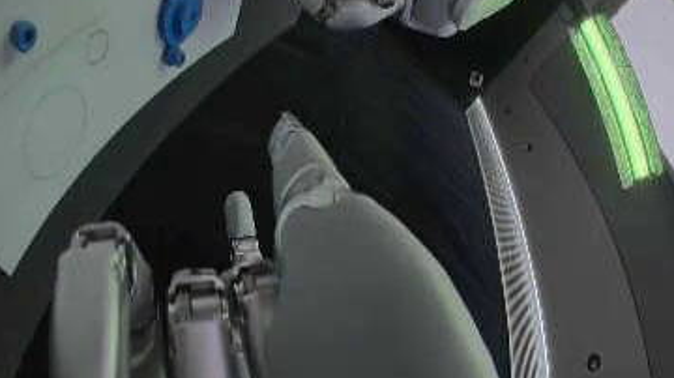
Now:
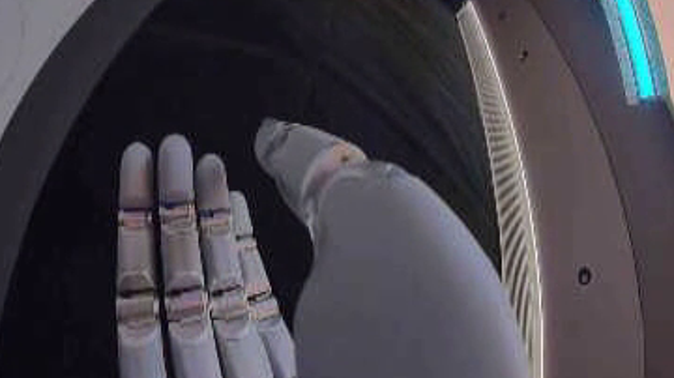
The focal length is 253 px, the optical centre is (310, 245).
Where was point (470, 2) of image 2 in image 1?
[479, 99]
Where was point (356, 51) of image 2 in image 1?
[370, 154]
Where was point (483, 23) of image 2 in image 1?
[491, 118]
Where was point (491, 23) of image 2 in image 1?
[498, 118]
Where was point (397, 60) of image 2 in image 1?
[409, 162]
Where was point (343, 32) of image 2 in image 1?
[359, 136]
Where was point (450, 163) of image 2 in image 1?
[458, 260]
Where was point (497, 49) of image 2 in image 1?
[505, 143]
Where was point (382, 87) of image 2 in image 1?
[394, 188]
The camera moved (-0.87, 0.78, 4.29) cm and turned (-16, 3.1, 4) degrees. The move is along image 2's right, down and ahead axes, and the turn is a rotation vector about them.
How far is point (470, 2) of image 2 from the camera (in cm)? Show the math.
Same point in image 1: (479, 99)
Lens distortion: too large to triangulate
Depth by eye ≈ 170.1 cm
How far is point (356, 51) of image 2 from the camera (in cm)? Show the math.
Same point in image 1: (370, 154)
Lens distortion: too large to triangulate
Depth by eye ≈ 79.7 cm
